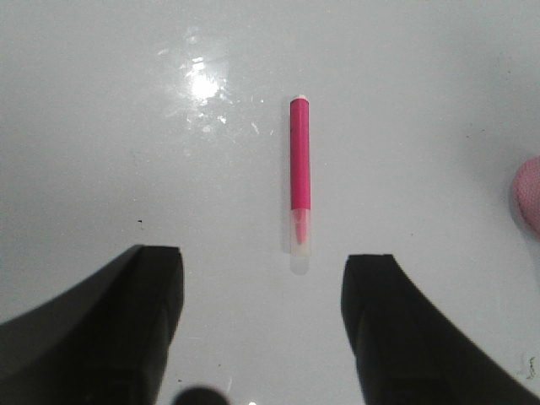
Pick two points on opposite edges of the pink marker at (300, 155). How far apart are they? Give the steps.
Real size ≈ 12.8 cm
Endpoints: (300, 95), (300, 255)
Apparent size = 255 - 95 = 160 px
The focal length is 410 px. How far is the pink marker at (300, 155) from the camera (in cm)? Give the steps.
Depth = focal length * real size / apparent size = 410 * 12.8 / 160 = 32.8 cm
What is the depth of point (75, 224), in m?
0.303
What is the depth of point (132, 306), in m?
0.089
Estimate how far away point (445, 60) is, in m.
0.384
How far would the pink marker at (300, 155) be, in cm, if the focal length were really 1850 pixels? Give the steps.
Depth = focal length * real size / apparent size = 1850 * 12.8 / 160 = 148.0 cm
